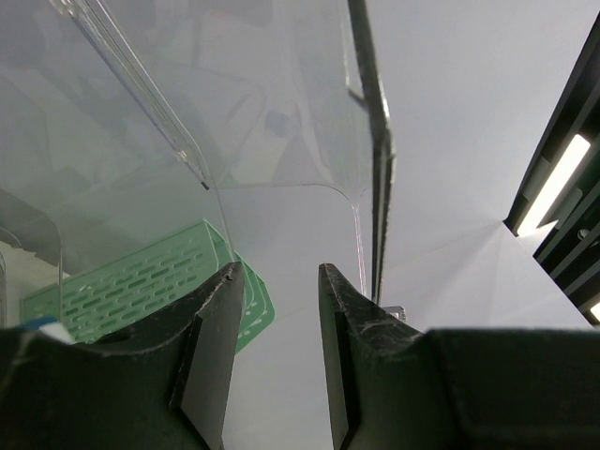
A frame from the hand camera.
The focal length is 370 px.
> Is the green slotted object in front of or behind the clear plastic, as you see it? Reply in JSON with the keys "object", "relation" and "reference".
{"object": "green slotted object", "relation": "behind", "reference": "clear plastic"}
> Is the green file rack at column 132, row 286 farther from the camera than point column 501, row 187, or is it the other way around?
point column 501, row 187
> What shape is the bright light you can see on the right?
It is a long, narrow strip, roughly rectangular.
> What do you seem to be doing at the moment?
Handling a clear plastic object
